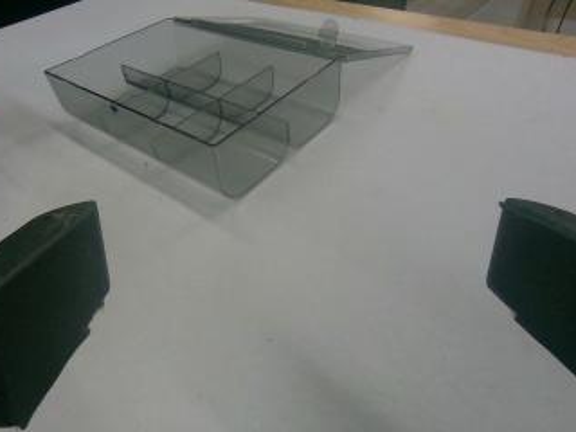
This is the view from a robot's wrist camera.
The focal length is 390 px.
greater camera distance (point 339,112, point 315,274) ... Point 339,112
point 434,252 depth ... 0.197 m
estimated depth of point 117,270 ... 0.200 m
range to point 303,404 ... 0.148 m
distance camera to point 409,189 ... 0.230 m
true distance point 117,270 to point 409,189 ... 0.168 m
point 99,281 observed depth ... 0.075 m
